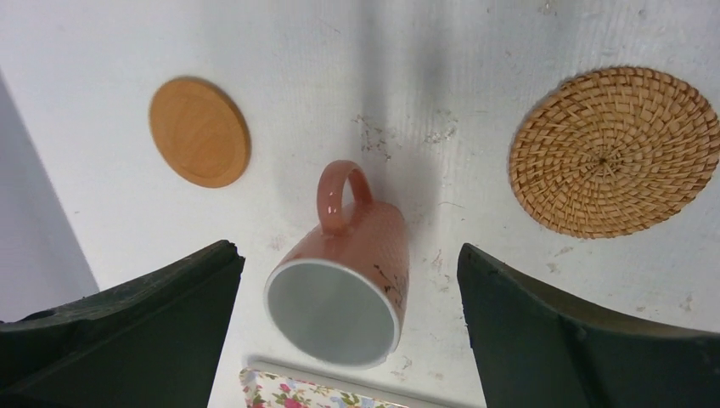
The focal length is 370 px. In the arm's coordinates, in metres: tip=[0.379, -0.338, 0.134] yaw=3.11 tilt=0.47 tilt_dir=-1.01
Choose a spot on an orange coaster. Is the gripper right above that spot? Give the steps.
Orange coaster: at (199, 127)
Spot straight below the gripper: (402, 149)
Error right in the image: about -0.162 m
Error up in the image: about 0.003 m
Image right, in the arm's axes = (cos(yaw), sin(yaw)) = (cos(3.11), sin(3.11)) = (-1.000, 0.032)
Image up, in the arm's axes = (-sin(yaw), cos(yaw)) = (-0.032, -1.000)
Move = error right * image right + error up * image up = -0.162 * (-1.000, 0.032) + 0.003 * (-0.032, -1.000) = (0.162, -0.008) m
Goal = tip + move = (0.379, -0.338) + (0.162, -0.008) = (0.541, -0.346) m
Length of the move = sqrt(0.162^2 + (-0.008)^2) = 0.162 m
Lined up (within 0.02 m)? 0.162 >= 0.02, so no
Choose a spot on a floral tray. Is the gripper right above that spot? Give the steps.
Floral tray: at (271, 390)
Spot straight below the gripper: (402, 149)
Error right in the image: about -0.140 m
Error up in the image: about -0.320 m
Image right, in the arm's axes = (cos(yaw), sin(yaw)) = (cos(3.11), sin(3.11)) = (-1.000, 0.032)
Image up, in the arm's axes = (-sin(yaw), cos(yaw)) = (-0.032, -1.000)
Move = error right * image right + error up * image up = -0.140 * (-1.000, 0.032) + (-0.320) * (-0.032, -1.000) = (0.150, 0.316) m
Goal = tip + move = (0.379, -0.338) + (0.150, 0.316) = (0.529, -0.022) m
Length of the move = sqrt(0.150^2 + 0.316^2) = 0.350 m
Lined up (within 0.02 m)? 0.350 >= 0.02, so no
